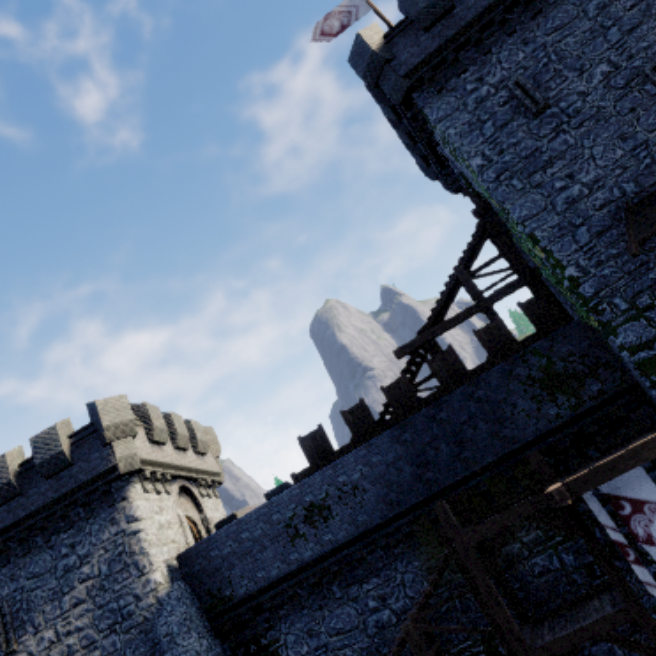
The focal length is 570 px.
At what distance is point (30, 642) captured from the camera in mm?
21452

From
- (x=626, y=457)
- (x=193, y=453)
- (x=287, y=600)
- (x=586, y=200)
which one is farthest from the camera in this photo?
(x=193, y=453)

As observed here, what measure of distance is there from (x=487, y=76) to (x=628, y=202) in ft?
21.7

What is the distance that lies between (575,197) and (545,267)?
250 cm

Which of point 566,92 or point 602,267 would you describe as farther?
point 566,92

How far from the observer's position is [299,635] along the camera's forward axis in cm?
2134

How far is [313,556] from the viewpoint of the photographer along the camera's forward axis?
21205 millimetres

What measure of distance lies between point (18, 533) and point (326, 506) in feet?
41.1

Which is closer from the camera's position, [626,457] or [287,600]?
[626,457]

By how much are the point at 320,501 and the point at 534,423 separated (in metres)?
8.01

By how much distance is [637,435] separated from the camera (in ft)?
62.0

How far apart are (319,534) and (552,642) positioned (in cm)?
825

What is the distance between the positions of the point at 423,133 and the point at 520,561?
16535 millimetres

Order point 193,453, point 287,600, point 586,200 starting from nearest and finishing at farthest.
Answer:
point 586,200 < point 287,600 < point 193,453

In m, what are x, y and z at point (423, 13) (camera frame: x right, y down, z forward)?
(3.45, -11.71, 20.57)

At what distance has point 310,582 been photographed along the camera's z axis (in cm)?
2122

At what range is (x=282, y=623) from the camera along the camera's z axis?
21636 millimetres

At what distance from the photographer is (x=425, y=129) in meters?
24.0

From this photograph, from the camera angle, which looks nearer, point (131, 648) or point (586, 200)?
point (586, 200)

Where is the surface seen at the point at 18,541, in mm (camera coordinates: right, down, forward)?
(-12578, 8577, 22435)

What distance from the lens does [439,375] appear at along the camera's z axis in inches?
866

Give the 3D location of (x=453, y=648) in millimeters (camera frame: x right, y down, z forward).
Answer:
(3925, 10296, 19705)

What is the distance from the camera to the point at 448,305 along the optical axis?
2446 cm
